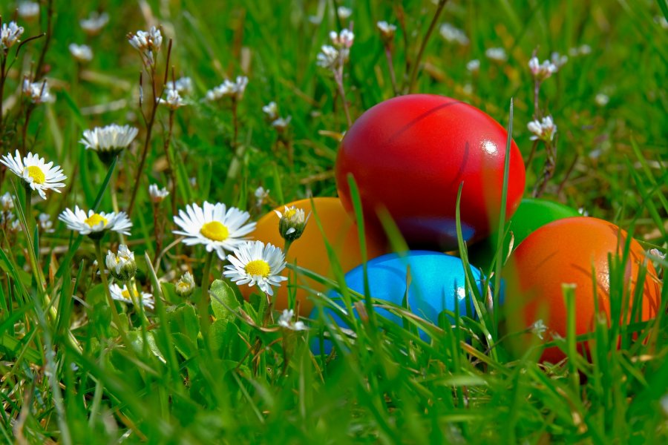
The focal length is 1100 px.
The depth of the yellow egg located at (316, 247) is 34.6 cm.
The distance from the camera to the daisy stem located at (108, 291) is 30.6 cm.
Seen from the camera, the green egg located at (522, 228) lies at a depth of 35.4 cm.
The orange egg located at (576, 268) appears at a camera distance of 30.9 cm.
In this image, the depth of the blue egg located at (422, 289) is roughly 31.8 cm.
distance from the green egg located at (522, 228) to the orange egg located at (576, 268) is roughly 4.7 cm
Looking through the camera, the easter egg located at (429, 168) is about 33.0 cm away.
